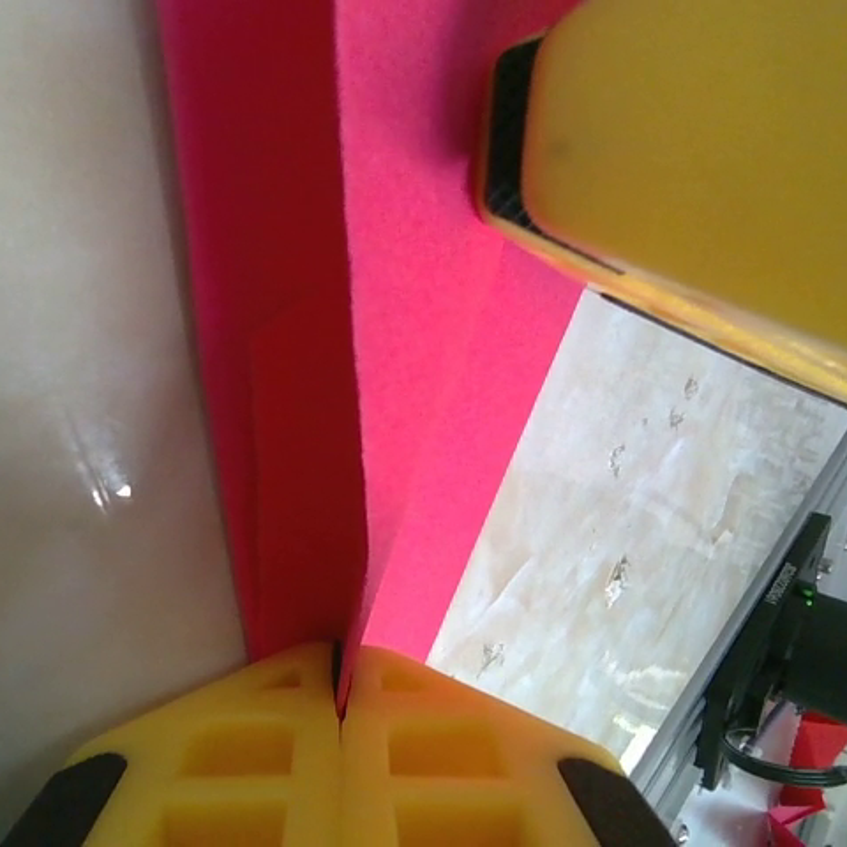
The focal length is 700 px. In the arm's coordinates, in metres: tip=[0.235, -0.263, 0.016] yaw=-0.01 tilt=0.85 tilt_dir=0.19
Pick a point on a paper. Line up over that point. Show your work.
Paper: at (419, 353)
Spot straight below the gripper: (322, 671)
Gap right in the picture ~ 0.011 m
Gap up in the picture ~ 0.044 m
Picture right, in the arm's axes = (cos(yaw), sin(yaw)) = (cos(-0.01), sin(-0.01)) = (1.000, -0.010)
Picture up, in the arm's axes = (-sin(yaw), cos(yaw)) = (0.010, 1.000)
Move = gap right * picture right + gap up * picture up = 0.011 * (1.000, -0.010) + 0.044 * (0.010, 1.000) = (0.011, 0.044) m
Target = tip + move = (0.235, -0.263) + (0.011, 0.044) = (0.246, -0.219) m
Distance to move = sqrt(0.011**2 + 0.044**2) = 0.045 m
Already lined up (within 0.02 m)? 0.045 >= 0.02, so no
